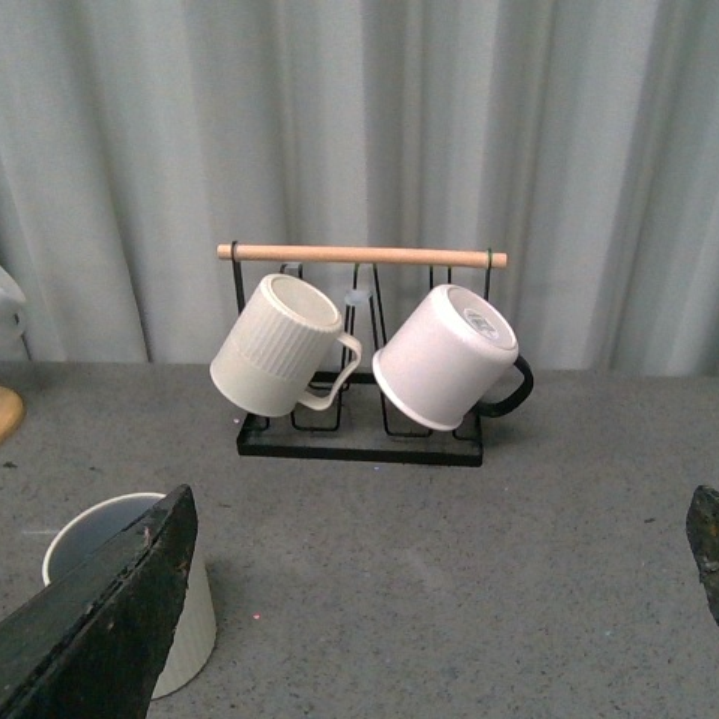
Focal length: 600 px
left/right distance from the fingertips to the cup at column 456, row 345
right: 4.7cm
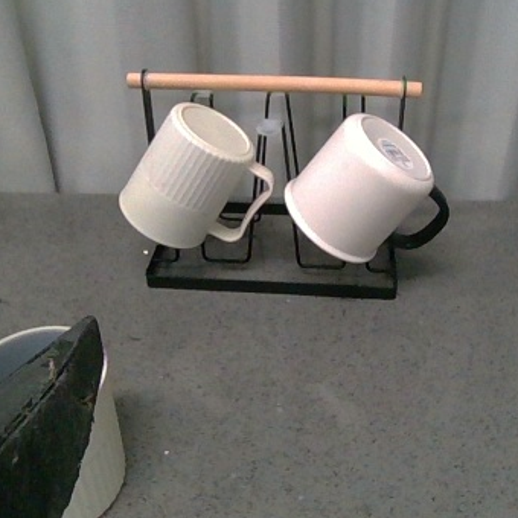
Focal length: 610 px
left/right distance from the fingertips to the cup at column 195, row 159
left: 8.1cm
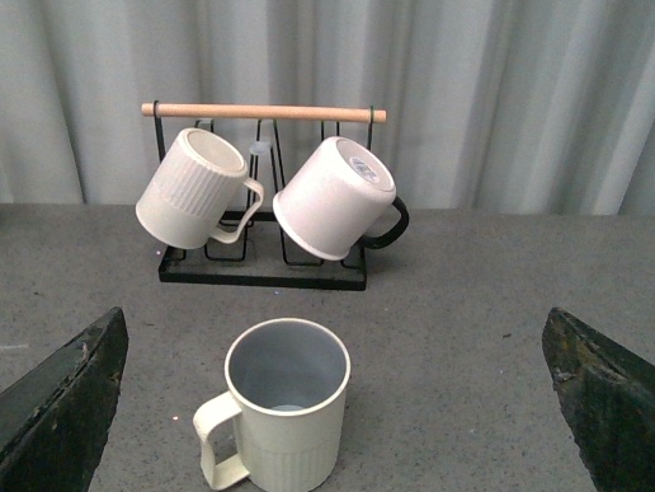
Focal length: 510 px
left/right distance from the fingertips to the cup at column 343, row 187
right: 4.4cm
